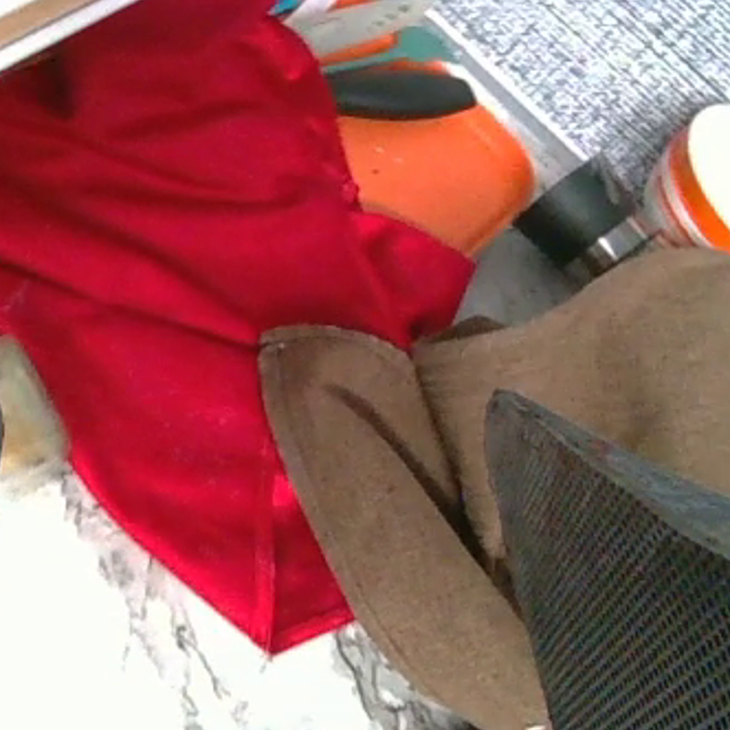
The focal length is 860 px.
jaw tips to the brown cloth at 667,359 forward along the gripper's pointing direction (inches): 5.8
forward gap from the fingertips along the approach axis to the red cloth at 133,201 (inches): 8.6
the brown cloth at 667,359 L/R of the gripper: right
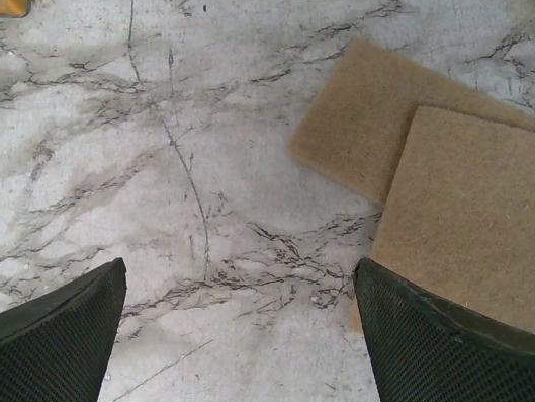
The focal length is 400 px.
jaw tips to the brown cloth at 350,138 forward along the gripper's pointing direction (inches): 5.1
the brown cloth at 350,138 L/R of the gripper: right
